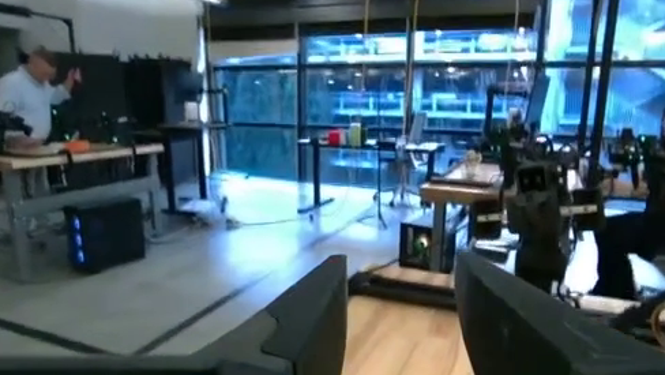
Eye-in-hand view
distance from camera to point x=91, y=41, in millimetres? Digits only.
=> 4513
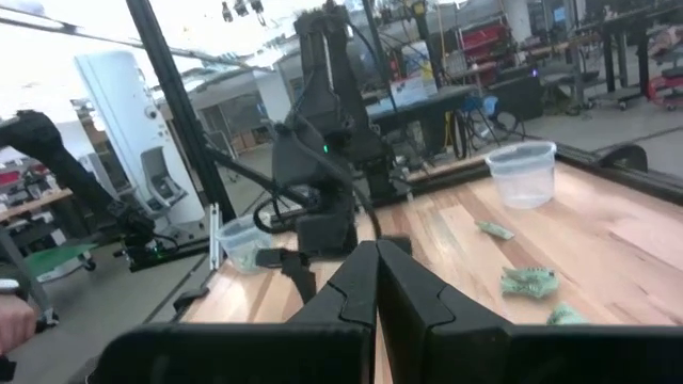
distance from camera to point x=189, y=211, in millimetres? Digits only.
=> 3596
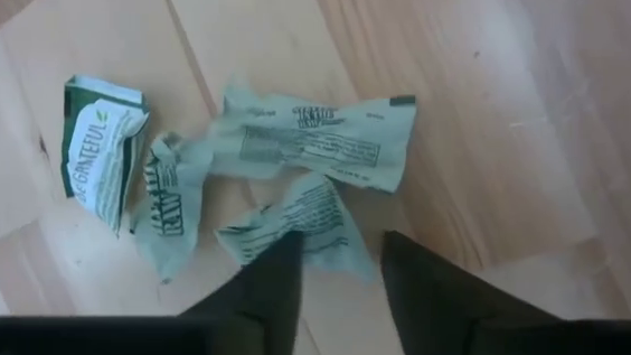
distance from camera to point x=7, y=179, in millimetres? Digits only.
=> 148
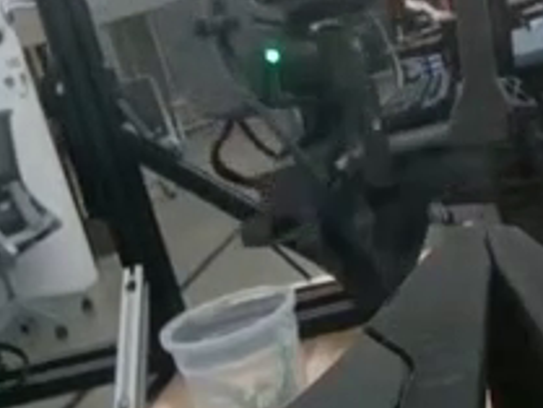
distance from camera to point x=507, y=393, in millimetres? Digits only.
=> 88
